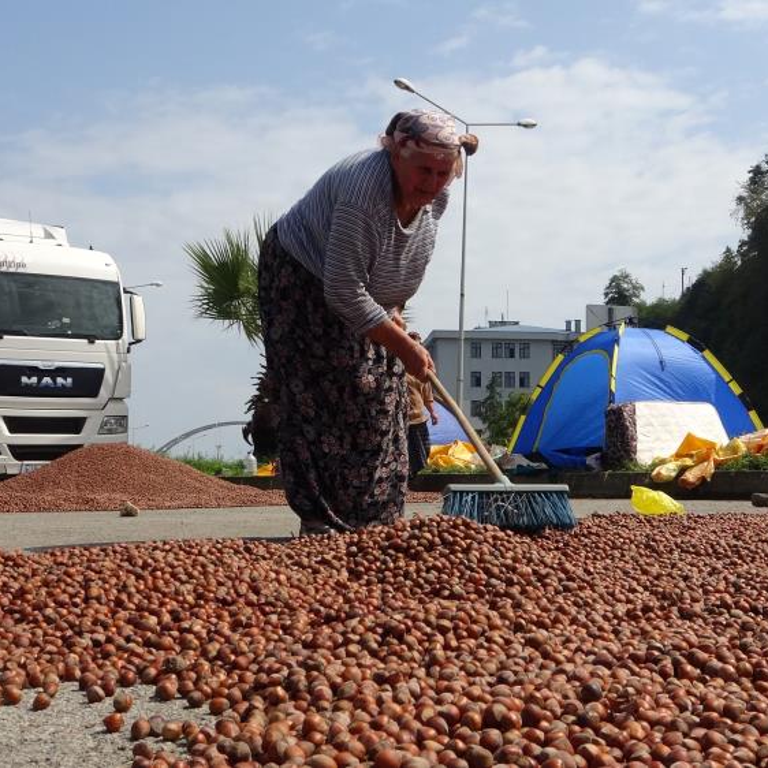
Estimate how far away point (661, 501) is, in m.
7.156
